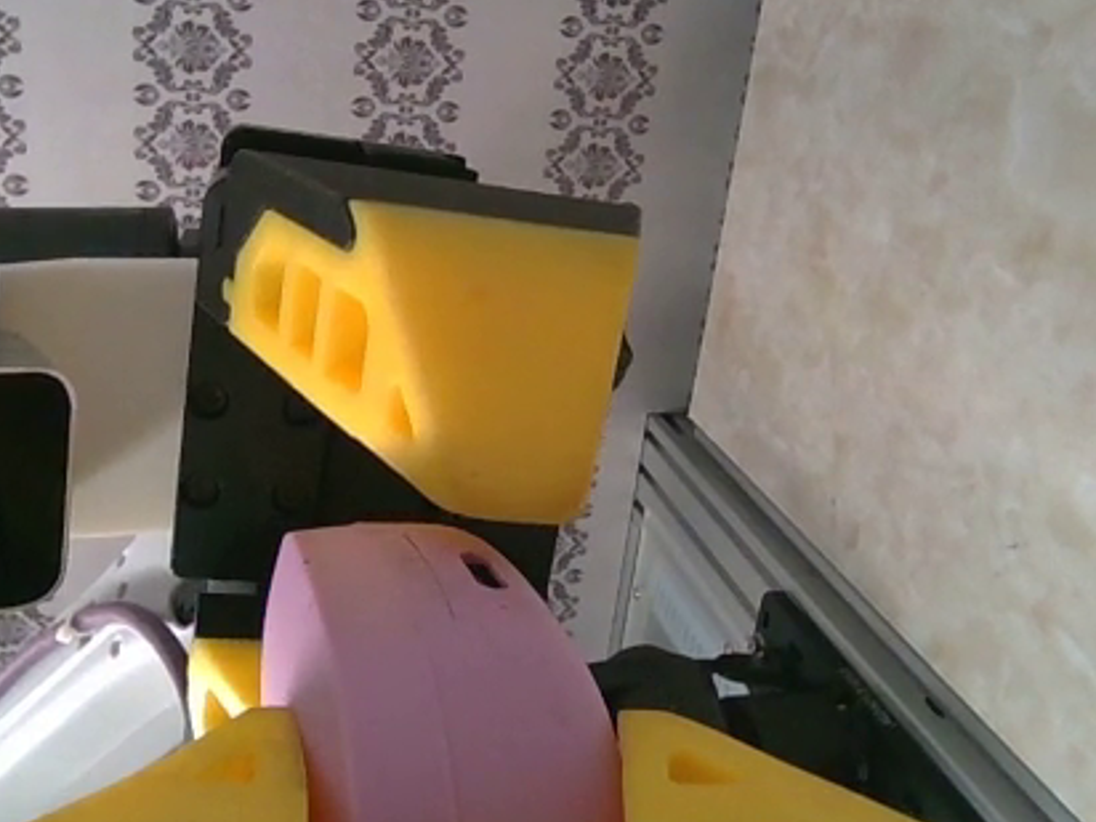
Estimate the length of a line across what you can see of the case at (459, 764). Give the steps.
Real span ≈ 2.4 cm
Edges: (309, 764), (615, 764)
Span in the image = 615 - 309 = 306 px
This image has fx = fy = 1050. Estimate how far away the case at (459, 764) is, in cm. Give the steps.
Depth = focal length * real span / span in the image = 1050 * 2.4 / 306 = 8.2 cm
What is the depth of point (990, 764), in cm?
43.6
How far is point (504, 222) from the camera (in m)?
0.118
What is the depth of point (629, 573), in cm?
83.0
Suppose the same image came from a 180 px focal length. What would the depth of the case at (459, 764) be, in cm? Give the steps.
Depth = focal length * real span / span in the image = 180 * 2.4 / 306 = 1.4 cm
